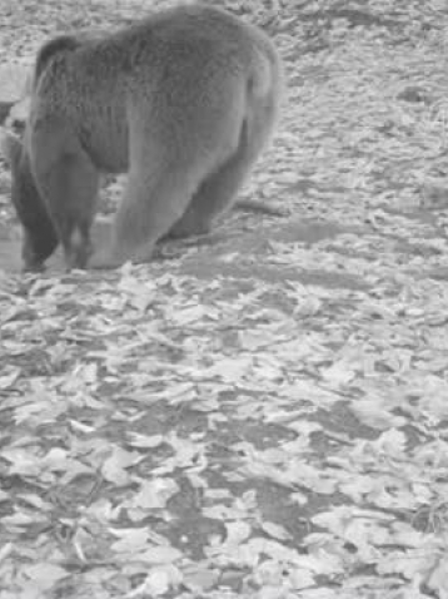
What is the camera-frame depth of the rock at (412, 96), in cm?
1173.4
